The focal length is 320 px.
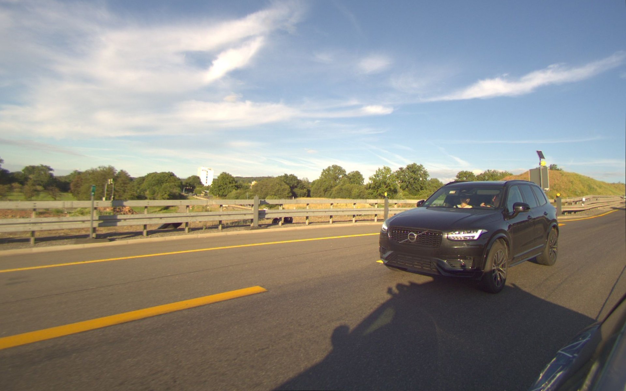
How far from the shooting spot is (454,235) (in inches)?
194

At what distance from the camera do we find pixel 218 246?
8619mm

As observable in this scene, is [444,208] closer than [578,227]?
Yes

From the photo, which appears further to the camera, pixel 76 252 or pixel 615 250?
pixel 615 250

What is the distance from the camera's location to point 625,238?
1100cm

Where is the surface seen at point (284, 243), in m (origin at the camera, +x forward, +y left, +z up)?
(9.14, 0.69, -1.40)

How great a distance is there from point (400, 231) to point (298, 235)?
5668 mm

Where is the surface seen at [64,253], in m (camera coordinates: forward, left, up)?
(7.48, 5.64, -1.37)

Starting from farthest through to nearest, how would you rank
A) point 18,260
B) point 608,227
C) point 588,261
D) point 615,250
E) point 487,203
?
point 608,227, point 615,250, point 588,261, point 18,260, point 487,203

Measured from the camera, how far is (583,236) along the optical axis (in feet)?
36.5

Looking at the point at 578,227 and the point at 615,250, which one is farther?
the point at 578,227

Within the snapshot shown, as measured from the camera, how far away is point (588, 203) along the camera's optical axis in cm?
2452

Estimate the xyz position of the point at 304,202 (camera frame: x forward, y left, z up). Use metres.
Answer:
(14.07, 0.20, -0.46)

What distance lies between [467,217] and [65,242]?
9.44 meters

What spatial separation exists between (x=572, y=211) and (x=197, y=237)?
27.7 meters

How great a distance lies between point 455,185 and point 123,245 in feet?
27.4

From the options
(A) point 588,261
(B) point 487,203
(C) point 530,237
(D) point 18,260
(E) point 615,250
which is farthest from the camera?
(E) point 615,250

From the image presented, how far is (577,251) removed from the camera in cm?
829

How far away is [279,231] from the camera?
40.0 ft

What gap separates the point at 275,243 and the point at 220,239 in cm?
185

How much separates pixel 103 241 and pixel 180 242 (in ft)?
6.22

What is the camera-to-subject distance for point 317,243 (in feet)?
29.9

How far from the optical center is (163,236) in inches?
392
